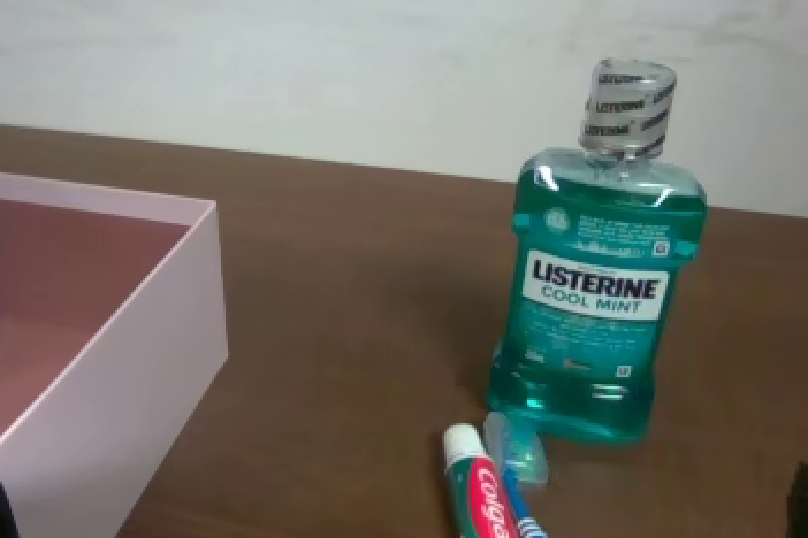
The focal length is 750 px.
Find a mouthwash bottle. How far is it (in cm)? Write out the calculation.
Position in the image: (613, 205)
Edges: (514, 226), (679, 267)
Size in pixels = √((679 - 514)² + (267 - 226)²) = 170 px
Real size ≈ 6.9 cm
Distance from the camera = focal length · real size / size in pixels = 750 · 6.9 / 170 = 30.4 cm
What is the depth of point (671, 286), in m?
0.31
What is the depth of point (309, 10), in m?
0.59
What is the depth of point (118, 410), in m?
0.28
